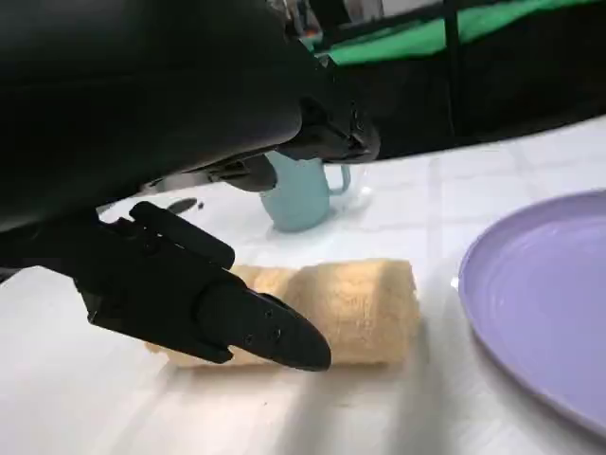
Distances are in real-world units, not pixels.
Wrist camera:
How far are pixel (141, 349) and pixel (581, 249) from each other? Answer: My estimate is 33.5 cm.
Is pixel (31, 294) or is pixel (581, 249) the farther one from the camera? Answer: I think pixel (31, 294).
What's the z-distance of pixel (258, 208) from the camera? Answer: Pixel (258, 208) sits about 49.7 cm away.
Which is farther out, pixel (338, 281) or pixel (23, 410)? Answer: Looks like pixel (23, 410).
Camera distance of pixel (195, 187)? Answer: Roughly 69.3 cm.
